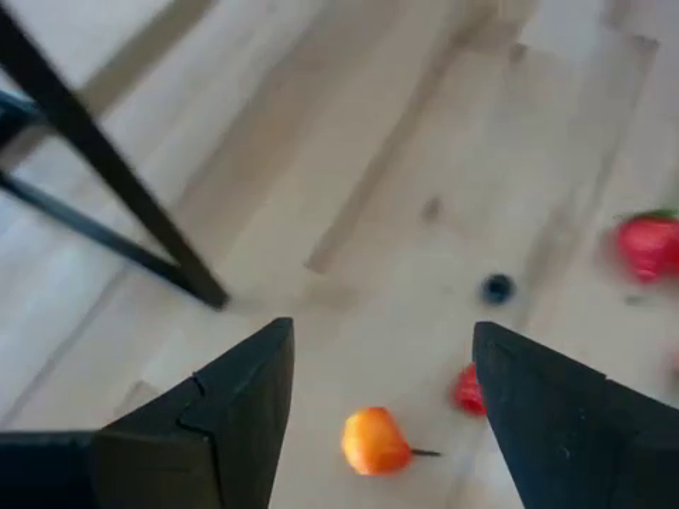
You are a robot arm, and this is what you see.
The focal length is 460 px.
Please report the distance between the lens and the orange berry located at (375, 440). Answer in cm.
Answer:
20.0 cm
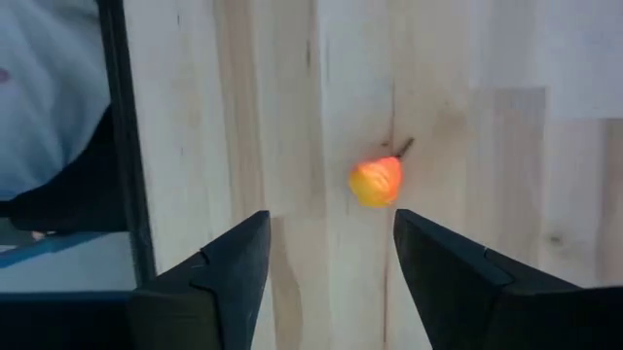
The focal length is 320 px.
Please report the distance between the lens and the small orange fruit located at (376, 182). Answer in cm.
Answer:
18.2 cm
